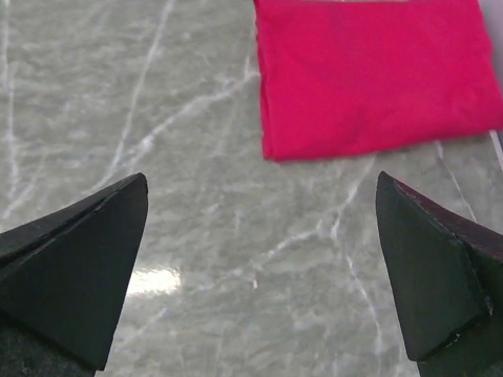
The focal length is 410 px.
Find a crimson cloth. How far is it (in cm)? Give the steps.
Location: (362, 76)
Edges: (261, 77), (490, 64)
Size in pixels = √((490 - 261)² + (77 - 64)²) = 229 px
Actual size ≈ 23.4 cm
Distance from the camera = focal length · actual size / size in pixels = 410 · 23.4 / 229 = 41.9 cm
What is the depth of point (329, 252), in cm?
39.0
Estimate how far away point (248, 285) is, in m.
0.380
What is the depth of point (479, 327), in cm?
7.4
